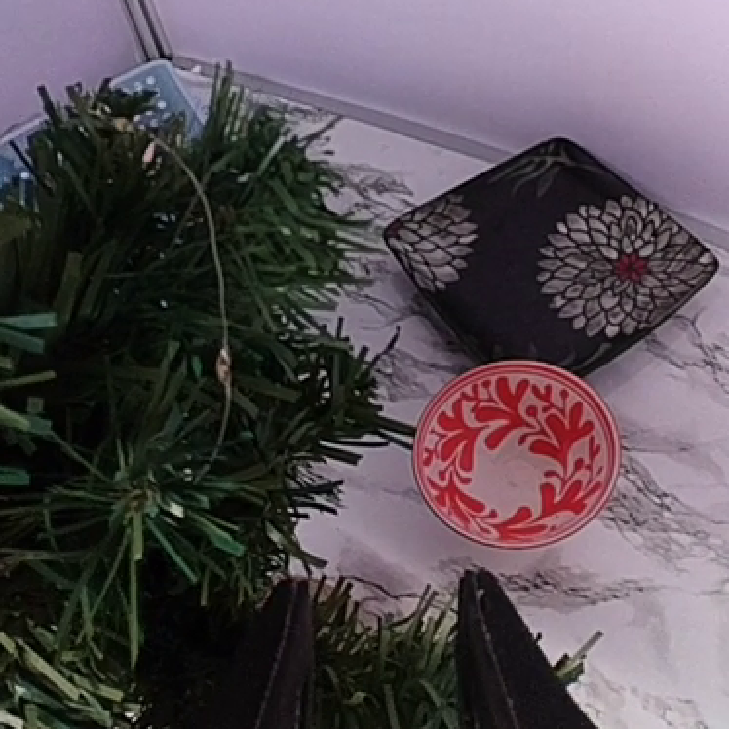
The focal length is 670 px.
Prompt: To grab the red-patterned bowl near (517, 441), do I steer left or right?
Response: The red-patterned bowl near (517, 441)? right.

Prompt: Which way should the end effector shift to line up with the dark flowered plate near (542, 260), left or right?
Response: right

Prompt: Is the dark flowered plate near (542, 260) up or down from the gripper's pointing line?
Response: Move down.

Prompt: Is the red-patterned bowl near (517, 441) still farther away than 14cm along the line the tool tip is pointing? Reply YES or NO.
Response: YES.

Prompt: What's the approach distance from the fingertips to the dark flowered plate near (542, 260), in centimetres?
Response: Around 38.7cm to go.

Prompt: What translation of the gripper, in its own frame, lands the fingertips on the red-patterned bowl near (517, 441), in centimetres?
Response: Move the gripper 8.6cm to the right, 18.3cm down and 24.9cm forward.

